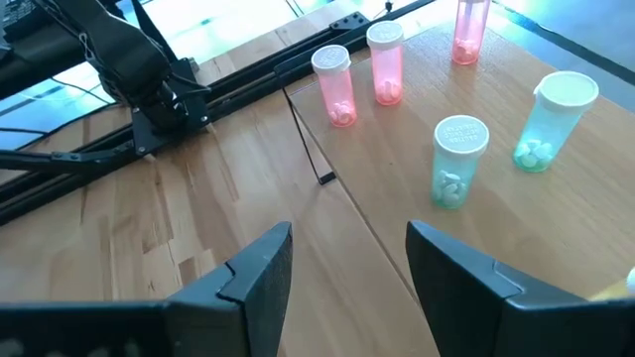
Along the tool's pointing axis, how far past the tip is the pink medicine bottle near (384, 34)? Round it. Tell me briefly. 15 centimetres more.
Along the approach direction, how far must the gripper still advance to reach the white cap near (461, 133)? Round it. Tell me briefly. Close to 7 centimetres.
How far do I need to slide sideways to line up with the white cap near (461, 133)? Round it. Tell me briefly. It comes to 6 centimetres to the right.
I need to line up with the pink medicine bottle near (384, 34). How far sideways? Round it. Tell me briefly. About 3 centimetres to the right, I think.
In the wrist camera, up or down from the end effector centerline, how far is the pink medicine bottle near (384, 34)? Round it. Tell me briefly. Just 7 centimetres up.
Is the white cap near (461, 133) higher or lower than the gripper's aim point in the wrist camera, and by what distance? Round it. Tell me briefly. Looks like 2 centimetres up.
